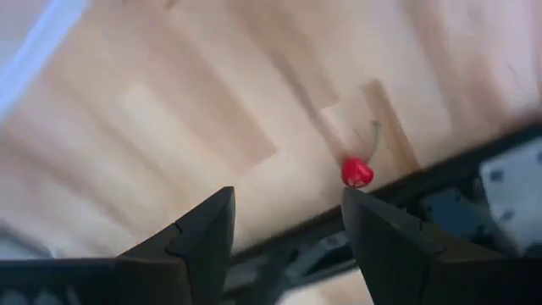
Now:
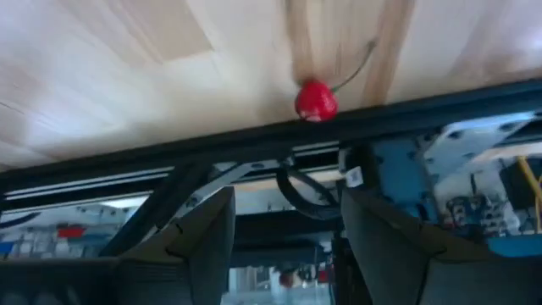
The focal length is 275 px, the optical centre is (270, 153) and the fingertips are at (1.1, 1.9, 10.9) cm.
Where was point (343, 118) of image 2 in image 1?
[389, 187]
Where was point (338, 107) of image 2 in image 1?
[374, 172]
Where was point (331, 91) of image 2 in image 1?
[365, 161]
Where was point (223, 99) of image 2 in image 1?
[294, 187]
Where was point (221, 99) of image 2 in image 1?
[292, 187]
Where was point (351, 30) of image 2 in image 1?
[355, 118]
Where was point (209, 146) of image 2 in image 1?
[293, 232]
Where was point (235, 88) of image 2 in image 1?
[300, 177]
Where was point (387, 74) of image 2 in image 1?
[404, 143]
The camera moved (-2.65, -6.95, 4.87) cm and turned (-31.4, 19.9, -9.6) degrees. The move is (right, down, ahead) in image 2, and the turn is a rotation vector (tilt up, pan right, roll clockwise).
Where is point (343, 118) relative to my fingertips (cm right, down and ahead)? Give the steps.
Same point in image 1: (389, 187)
Lens distortion: small
Corrected for the turn = (389, 187) rotated by (31.4, -19.9, 9.6) degrees = (295, 43)
Parallax in y = 43 - 118 = -75 px
Pixels from centre = 43 - 153 = -110 px
Depth = (focal length · move down - pixels from centre · move ahead) / parallax = (275 · (-6.95) - (-110) · 4.87) / (-75) = (-1911.25 - (-535.7)) / (-75) = -1375.55 / (-75) = 18.3 cm
Right of the camera = (x - centre x) · depth / focal length = (343 - 270) · 18.3 / 275 = 4.9 cm
Down from the camera = (y - centre y) · depth / focal length = (118 - 153) · 18.3 / 275 = -2.3 cm
From the fingertips = (right, down, depth) - fingertips = (4.9, -2.3, 18.3) - (1.1, 1.9, 10.9) = (3.8, -4.2, 7.4) cm
Would closing now pinch that exact spot? no
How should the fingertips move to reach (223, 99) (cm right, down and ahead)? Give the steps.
Same point in image 1: (294, 187)
Lens distortion: small
Corrected for the turn = (294, 187) rotated by (31.4, -19.9, 9.6) degrees = (200, 21)
Parallax in y = 21 - 99 = -78 px
Pixels from centre = 21 - 153 = -132 px
Depth = (focal length · move down - pixels from centre · move ahead) / parallax = (275 · (-6.95) - (-132) · 4.87) / (-78) = (-1911.25 - (-642.84)) / (-78) = -1268.41 / (-78) = 16.3 cm
Right of the camera = (x - centre x) · depth / focal length = (223 - 270) · 16.3 / 275 = -2.8 cm
Down from the camera = (y - centre y) · depth / focal length = (99 - 153) · 16.3 / 275 = -3.2 cm
From the fingertips = (right, down, depth) - fingertips = (-2.8, -3.2, 16.3) - (1.1, 1.9, 10.9) = (-3.9, -5.1, 5.4) cm
Would closing now pinch that exact spot? no
